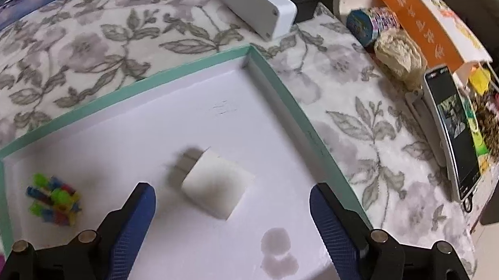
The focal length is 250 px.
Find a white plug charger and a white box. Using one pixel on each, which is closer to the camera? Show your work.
White plug charger: at (217, 187), depth: about 17.3 cm
White box: at (255, 0), depth: about 26.2 cm
Compare the depths: 17.3 < 26.2
Answer: white plug charger
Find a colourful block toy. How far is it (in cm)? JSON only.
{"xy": [54, 198], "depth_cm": 14.4}
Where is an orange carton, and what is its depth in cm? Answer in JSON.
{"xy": [430, 25], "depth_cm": 25.5}
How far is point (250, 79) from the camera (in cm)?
25.2
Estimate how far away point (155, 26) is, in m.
0.28
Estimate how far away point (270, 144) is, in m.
0.22
